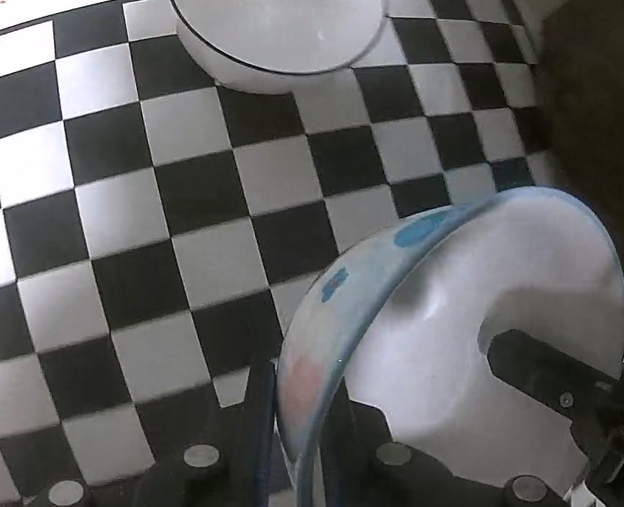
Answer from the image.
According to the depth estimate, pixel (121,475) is twenty centimetres from the camera.
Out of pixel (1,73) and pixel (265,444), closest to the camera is pixel (265,444).
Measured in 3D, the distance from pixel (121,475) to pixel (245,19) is twenty-eight centimetres.
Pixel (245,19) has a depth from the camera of twenty-five centimetres.
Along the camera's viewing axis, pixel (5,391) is nineteen centimetres out.
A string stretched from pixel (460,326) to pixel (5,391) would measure twenty-three centimetres.
